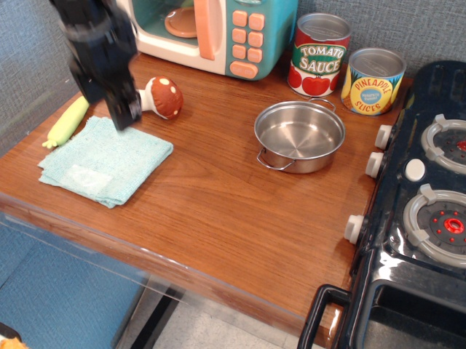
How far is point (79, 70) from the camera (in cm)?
43.8
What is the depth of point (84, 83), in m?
0.45
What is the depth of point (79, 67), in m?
0.44
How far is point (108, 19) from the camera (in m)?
0.38
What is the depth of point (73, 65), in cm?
43.8
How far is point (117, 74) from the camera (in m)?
0.41
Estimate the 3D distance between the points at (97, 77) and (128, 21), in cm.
5.8
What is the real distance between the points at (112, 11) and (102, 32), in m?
0.03
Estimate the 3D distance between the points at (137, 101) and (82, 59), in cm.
6.1
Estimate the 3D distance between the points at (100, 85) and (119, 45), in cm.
4.9
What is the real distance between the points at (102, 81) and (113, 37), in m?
0.04
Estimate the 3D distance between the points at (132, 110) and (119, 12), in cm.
8.6
